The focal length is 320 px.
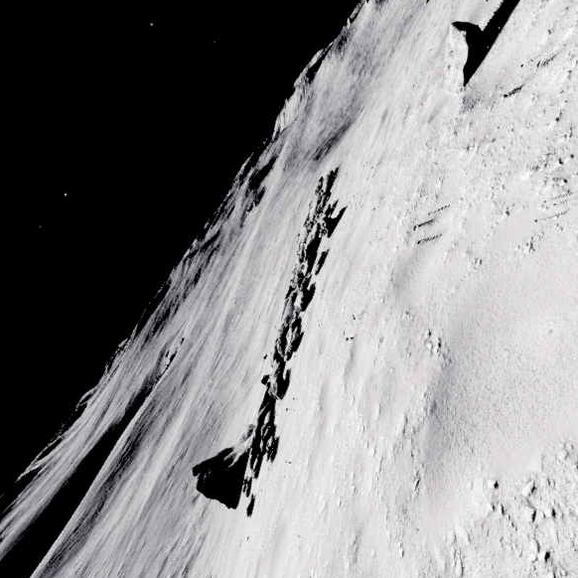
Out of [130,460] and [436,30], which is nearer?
[436,30]

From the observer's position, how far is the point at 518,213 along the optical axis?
2042 millimetres

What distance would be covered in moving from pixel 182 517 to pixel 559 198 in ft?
83.2

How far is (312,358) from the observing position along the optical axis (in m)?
6.56

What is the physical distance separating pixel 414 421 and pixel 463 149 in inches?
110

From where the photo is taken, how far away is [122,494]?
143ft

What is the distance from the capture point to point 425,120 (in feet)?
17.0

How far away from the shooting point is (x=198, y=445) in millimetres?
25244

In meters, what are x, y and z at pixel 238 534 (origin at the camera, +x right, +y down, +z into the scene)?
(-1.48, 7.31, 9.32)

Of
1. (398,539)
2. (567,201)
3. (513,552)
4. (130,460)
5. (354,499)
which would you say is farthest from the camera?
(130,460)

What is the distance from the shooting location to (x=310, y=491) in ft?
12.7

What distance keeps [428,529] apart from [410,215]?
3.34 meters

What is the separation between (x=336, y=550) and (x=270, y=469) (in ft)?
16.0

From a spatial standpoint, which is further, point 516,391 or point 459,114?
point 459,114

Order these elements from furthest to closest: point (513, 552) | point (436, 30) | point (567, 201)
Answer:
point (436, 30), point (567, 201), point (513, 552)

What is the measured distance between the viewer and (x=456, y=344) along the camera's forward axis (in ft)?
6.88

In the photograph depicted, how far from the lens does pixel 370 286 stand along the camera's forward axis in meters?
4.37

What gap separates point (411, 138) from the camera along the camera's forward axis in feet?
18.3

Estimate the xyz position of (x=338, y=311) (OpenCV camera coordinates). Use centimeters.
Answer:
(88, 40, 558)

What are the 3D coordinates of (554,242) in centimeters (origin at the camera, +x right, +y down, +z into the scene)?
(143, -25, 166)

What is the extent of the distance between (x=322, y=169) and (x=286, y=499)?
30.9 m

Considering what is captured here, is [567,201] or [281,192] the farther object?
[281,192]

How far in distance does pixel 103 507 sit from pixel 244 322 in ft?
123
